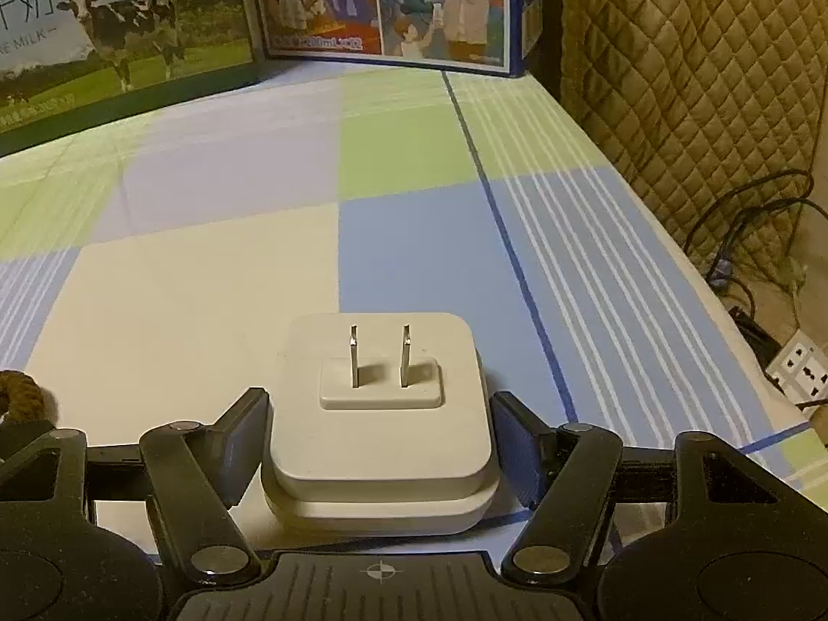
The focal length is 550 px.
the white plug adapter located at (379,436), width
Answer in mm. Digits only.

49

